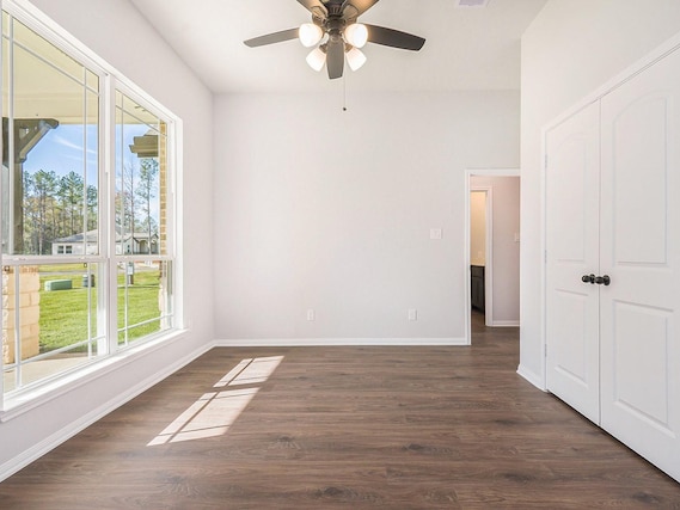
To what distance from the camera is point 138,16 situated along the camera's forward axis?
2.88m

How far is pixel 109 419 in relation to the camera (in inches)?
95.0

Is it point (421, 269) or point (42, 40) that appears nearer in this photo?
point (42, 40)

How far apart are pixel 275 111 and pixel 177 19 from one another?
4.90ft

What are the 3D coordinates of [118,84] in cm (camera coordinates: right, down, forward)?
(-166, -129, 278)

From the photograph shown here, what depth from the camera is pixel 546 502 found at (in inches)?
62.1

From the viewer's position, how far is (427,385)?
118 inches

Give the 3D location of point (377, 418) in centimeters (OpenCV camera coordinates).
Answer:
(24, 107, 240)

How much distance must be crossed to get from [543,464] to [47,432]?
2657mm

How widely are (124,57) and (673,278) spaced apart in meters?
3.64

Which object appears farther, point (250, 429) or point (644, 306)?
point (250, 429)

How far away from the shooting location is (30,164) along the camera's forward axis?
206 cm

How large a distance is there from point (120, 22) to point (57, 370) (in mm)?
2429

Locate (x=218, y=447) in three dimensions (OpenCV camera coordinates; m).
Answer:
(-0.68, 1.08, 2.06)

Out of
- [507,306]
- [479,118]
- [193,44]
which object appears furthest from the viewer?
[507,306]

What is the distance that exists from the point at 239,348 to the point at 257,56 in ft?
10.2

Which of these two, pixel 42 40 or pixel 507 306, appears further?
pixel 507 306

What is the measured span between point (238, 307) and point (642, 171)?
3911 millimetres

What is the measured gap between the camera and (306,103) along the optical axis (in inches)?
171

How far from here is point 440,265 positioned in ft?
14.2

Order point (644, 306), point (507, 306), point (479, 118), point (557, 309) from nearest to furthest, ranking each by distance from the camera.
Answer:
point (644, 306) < point (557, 309) < point (479, 118) < point (507, 306)

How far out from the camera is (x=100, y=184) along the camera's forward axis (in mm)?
2582

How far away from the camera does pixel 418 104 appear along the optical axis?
14.2 ft
